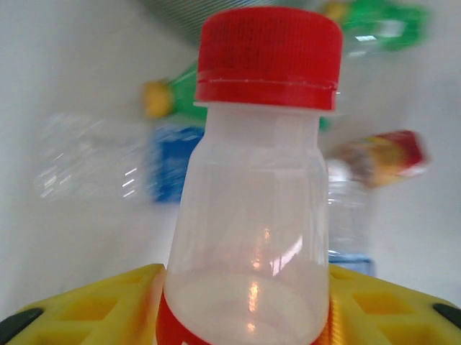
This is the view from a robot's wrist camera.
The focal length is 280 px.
open gripper how much for the yellow cap at (157,95)? Use a full sentence.
Answer:
The true width of the yellow cap at (157,95) is 2.3 cm.
